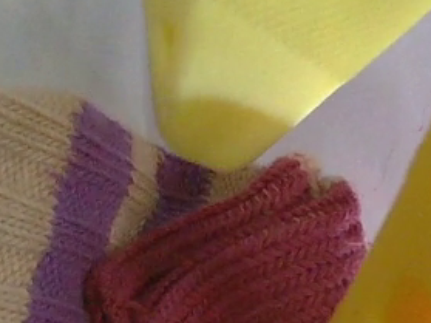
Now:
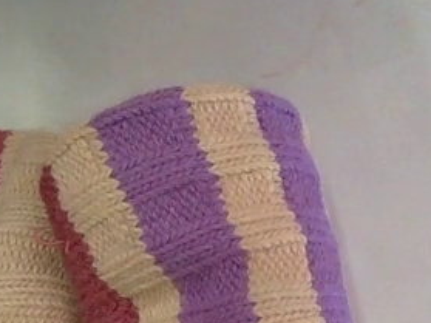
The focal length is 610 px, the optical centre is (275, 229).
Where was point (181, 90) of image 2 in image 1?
moved
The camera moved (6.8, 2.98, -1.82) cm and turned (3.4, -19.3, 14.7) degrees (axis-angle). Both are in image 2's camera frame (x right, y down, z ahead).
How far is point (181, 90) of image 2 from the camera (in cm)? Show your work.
Match in image 1: it moved, so can't triangulate
Depth by eye ≈ 9.4 cm
